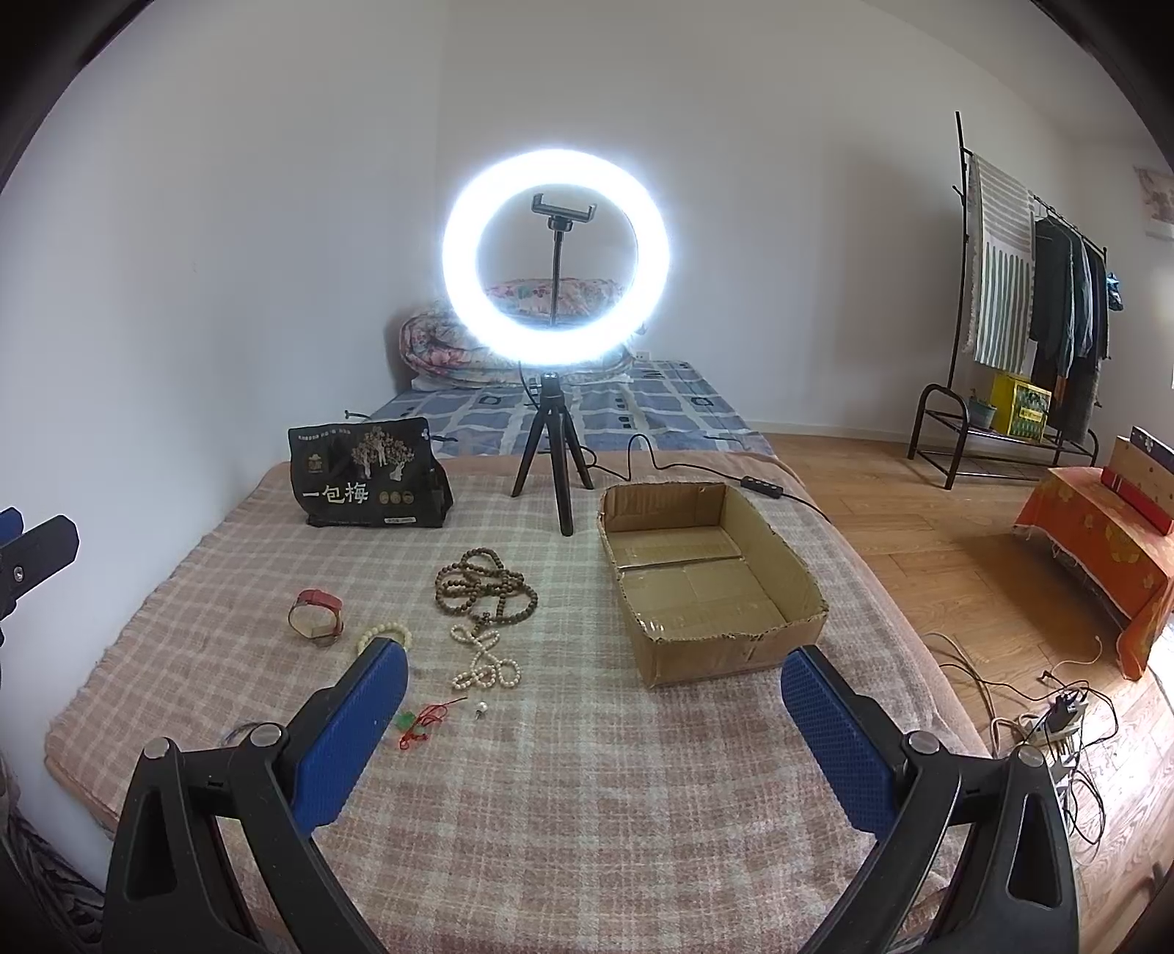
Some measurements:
Input: How far back from the lens is the cardboard box at x=715, y=594?
Output: ~0.452 m
Input: In the real world, how wide is the cardboard box at x=715, y=594?
Output: ~0.183 m
Input: Measure the straight-line distance from the cardboard box at x=715, y=594 to the black tripod at x=552, y=419.
Output: ~0.297 m
